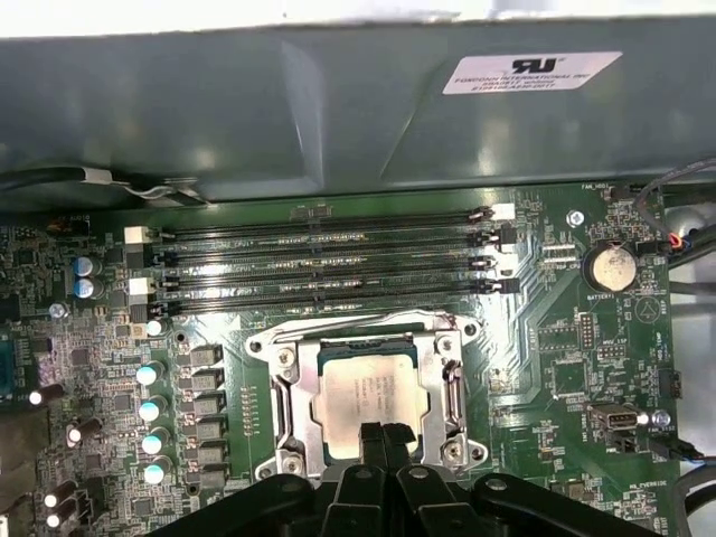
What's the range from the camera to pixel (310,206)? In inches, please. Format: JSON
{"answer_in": 7.6}
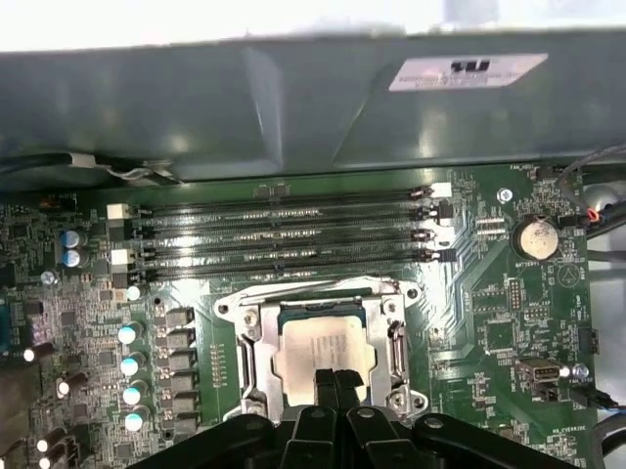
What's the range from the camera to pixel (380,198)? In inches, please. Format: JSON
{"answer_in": 7.6}
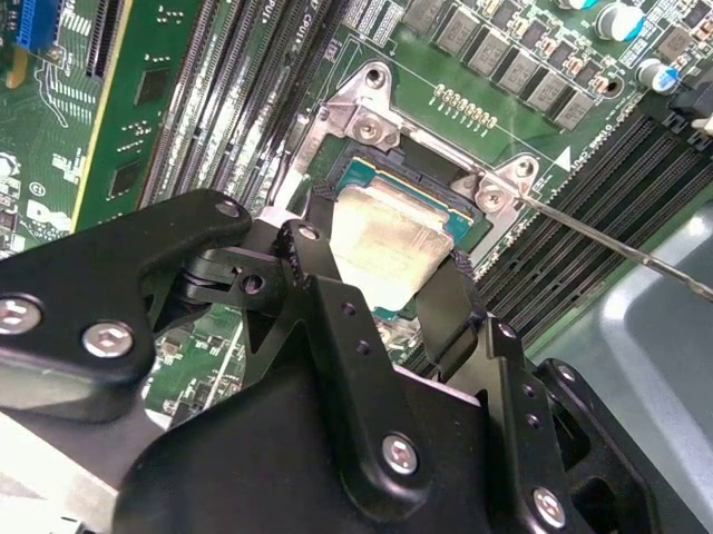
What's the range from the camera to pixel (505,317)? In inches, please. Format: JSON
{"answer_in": 7.0}
